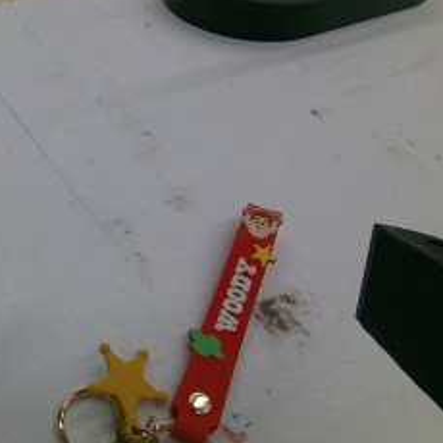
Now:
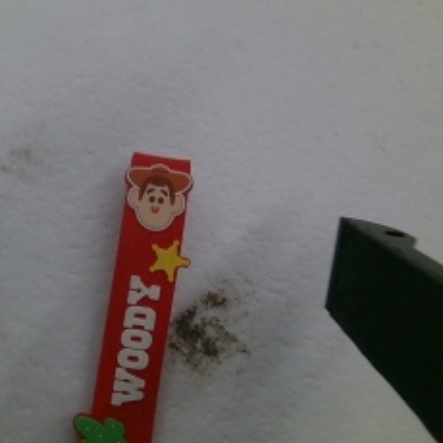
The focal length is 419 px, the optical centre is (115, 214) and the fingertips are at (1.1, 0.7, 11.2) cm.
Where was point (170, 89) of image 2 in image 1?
[271, 188]
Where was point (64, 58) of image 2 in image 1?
[211, 162]
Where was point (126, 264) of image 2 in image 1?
[236, 252]
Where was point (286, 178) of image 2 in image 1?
[342, 247]
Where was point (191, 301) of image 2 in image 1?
[272, 295]
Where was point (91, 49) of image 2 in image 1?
[227, 161]
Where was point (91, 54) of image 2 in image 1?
[226, 163]
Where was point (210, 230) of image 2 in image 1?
[289, 262]
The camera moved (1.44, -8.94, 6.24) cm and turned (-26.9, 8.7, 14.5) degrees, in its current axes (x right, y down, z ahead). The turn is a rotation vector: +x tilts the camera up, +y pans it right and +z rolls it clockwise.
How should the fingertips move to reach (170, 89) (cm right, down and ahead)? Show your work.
In image 1: (271, 188)
Lens distortion: small
With the camera's turn undone = (271, 188) rotated by (26.9, -8.7, -14.5) degrees = (182, -62)
Shift in y = -62 - 89 = -151 px
Pixels from centre = -62 - 214 = -276 px
Depth = (focal length × move down - pixels from centre × move ahead) / shift = (419 × (-8.94) - (-276) × 6.24) / (-151) = (-3745.86 - (-1722.24)) / (-151) = -2023.62 / (-151) = 13.4 cm
Right of the camera = (x - centre x) × depth / focal length = (170 - 115) × 13.4 / 419 = 1.8 cm
Down from the camera = (y - centre y) × depth / focal length = (89 - 214) × 13.4 / 419 = -4.0 cm
Offset = (right, down, depth) - fingertips = (1.8, -4.0, 13.4) - (1.1, 0.7, 11.2) = (0.7, -4.7, 2.2) cm
Between the fingers? no
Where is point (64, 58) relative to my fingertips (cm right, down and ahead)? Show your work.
In image 1: (211, 162)
Lens distortion: small
With the camera's turn undone = (211, 162) rotated by (26.9, -8.7, -14.5) degrees = (111, -83)
Shift in y = -83 - 58 = -141 px
Pixels from centre = -83 - 214 = -297 px
Depth = (focal length × move down - pixels from centre × move ahead) / shift = (419 × (-8.94) - (-297) × 6.24) / (-141) = (-3745.86 - (-1853.28)) / (-141) = -1892.58 / (-141) = 13.4 cm
Right of the camera = (x - centre x) × depth / focal length = (64 - 115) × 13.4 / 419 = -1.6 cm
Down from the camera = (y - centre y) × depth / focal length = (58 - 214) × 13.4 / 419 = -5.0 cm
Offset = (right, down, depth) - fingertips = (-1.6, -5.0, 13.4) - (1.1, 0.7, 11.2) = (-2.7, -5.7, 2.2) cm
Between the fingers? no
